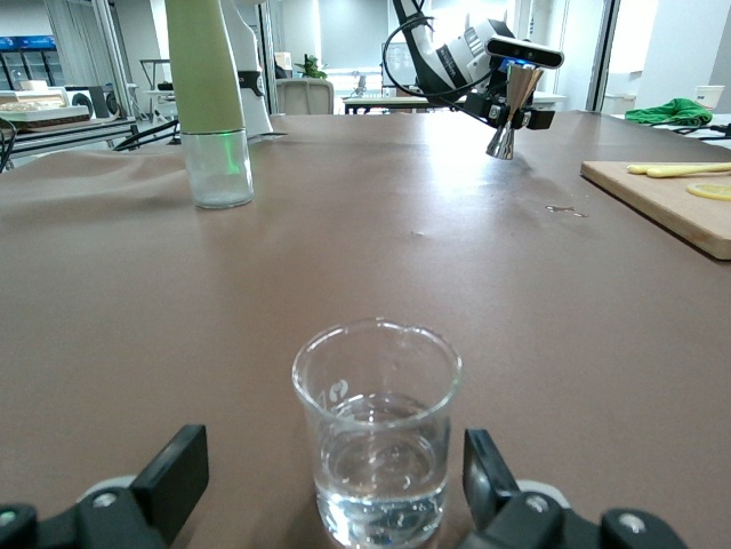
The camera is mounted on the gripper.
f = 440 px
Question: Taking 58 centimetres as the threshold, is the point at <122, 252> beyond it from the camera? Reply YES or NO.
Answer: NO

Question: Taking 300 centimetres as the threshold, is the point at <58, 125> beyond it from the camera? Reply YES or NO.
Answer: NO

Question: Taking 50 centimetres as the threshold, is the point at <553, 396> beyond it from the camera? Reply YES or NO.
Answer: NO

